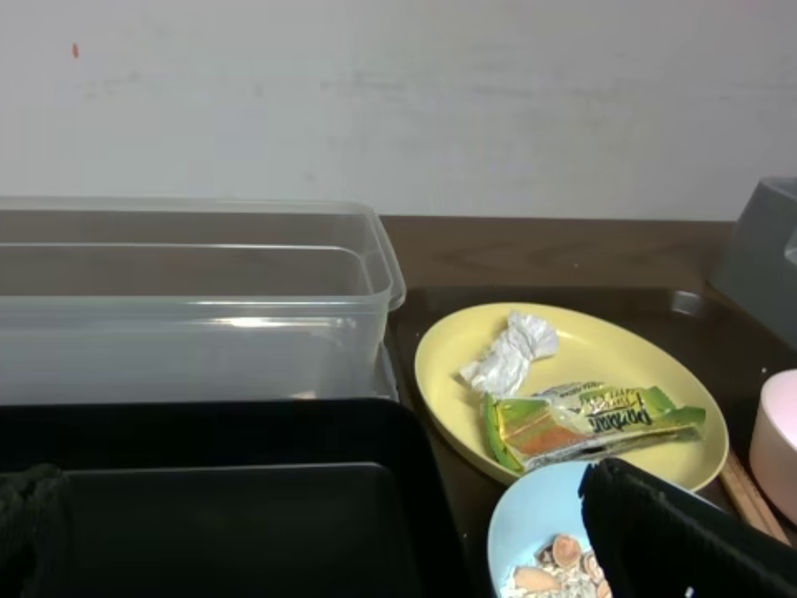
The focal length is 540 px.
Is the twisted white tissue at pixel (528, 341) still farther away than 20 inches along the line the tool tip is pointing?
Nope.
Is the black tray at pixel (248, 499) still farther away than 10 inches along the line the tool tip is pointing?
Nope.
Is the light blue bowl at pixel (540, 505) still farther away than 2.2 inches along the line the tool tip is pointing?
Yep.
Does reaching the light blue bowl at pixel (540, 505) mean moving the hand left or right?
Right.
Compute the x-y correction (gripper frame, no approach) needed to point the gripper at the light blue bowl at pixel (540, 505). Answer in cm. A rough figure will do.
Right: 10 centimetres, down: 13 centimetres.
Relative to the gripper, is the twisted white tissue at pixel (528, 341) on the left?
Nope.
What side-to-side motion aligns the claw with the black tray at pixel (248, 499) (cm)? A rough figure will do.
Left: 4 centimetres.
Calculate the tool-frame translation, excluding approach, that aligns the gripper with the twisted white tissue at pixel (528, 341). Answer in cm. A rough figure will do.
Right: 14 centimetres, down: 12 centimetres.
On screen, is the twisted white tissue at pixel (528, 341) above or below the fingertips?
Above.
